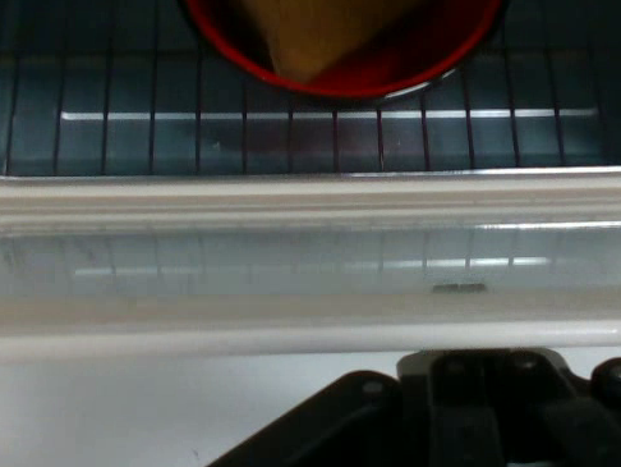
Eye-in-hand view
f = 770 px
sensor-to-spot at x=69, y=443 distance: 377 mm
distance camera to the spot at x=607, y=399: 139 mm
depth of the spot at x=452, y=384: 141 mm
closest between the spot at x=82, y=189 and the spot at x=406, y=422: The spot at x=406, y=422
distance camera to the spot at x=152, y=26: 418 mm
